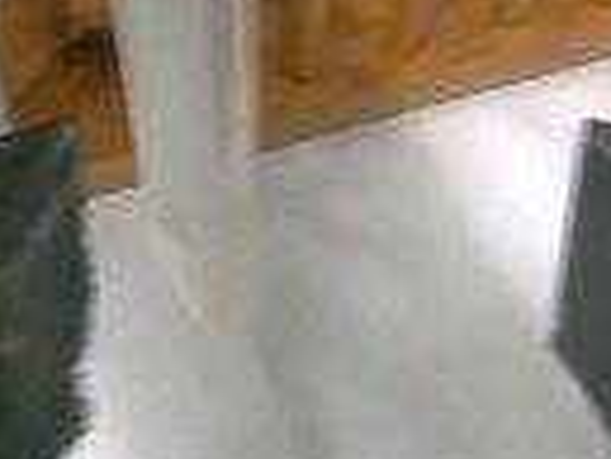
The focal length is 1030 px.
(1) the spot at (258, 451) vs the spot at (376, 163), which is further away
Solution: the spot at (376, 163)
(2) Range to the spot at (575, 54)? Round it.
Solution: around 29 cm
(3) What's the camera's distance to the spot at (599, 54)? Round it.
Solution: around 29 cm
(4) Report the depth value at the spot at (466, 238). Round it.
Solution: around 26 cm
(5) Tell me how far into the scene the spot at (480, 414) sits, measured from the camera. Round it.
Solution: around 23 cm
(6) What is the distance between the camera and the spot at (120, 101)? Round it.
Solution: around 26 cm
